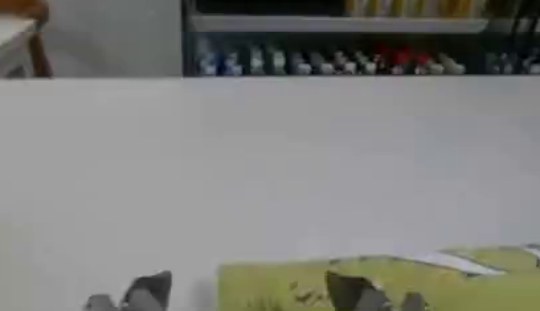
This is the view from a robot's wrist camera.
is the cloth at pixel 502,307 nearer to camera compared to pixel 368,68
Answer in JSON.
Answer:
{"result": true}
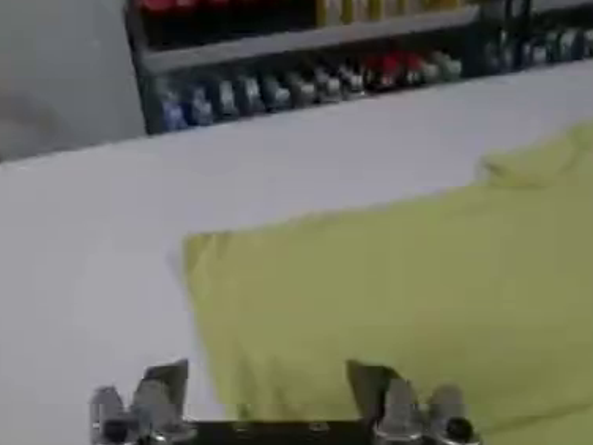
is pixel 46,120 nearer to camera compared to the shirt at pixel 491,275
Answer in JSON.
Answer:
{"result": false}
